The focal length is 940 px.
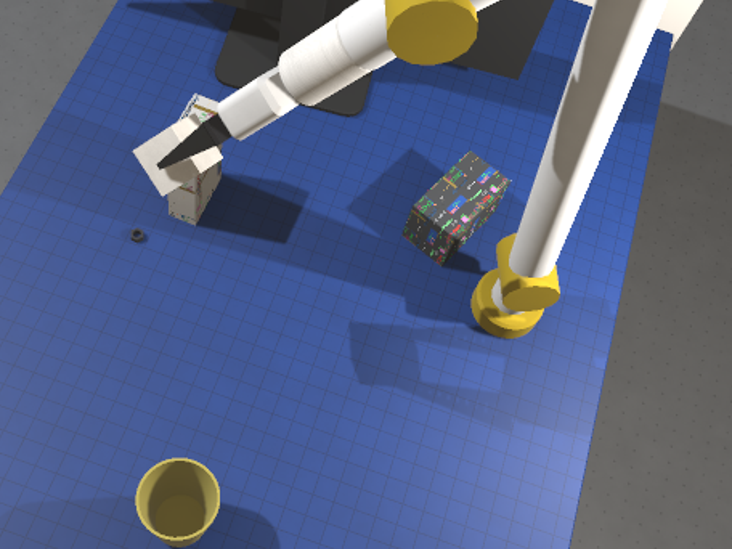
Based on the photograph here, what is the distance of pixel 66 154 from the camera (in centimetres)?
124.4

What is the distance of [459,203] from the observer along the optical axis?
1213 mm

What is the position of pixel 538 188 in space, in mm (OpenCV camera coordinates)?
(176, -88, 974)

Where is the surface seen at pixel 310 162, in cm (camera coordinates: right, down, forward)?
(-7.7, -15.4, 129.9)

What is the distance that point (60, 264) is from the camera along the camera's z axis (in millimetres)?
1167

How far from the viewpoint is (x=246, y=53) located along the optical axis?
1361 millimetres

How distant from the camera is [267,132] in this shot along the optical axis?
131.2cm

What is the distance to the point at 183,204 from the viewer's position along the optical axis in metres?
1.188

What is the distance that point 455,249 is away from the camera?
1.244 metres

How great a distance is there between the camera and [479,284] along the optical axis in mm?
1210

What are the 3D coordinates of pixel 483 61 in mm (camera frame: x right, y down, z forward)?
(162, -293, 1313)

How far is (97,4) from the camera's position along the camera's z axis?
7.224ft
